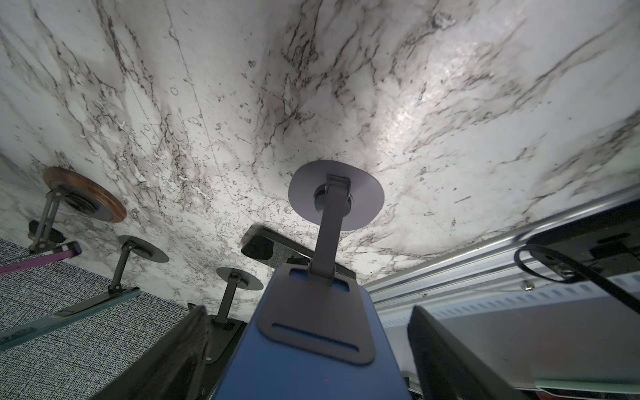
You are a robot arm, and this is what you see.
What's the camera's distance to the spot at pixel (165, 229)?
around 31.9 centimetres
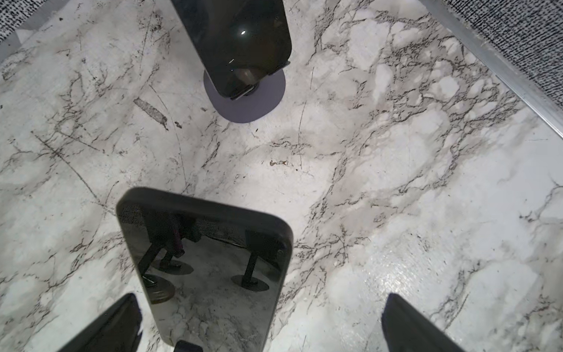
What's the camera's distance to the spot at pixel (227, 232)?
around 9.7 centimetres
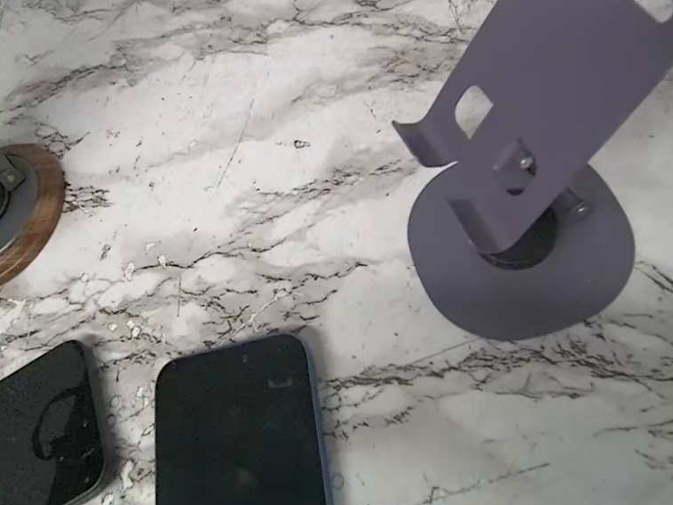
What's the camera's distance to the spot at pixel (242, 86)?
around 34.9 centimetres
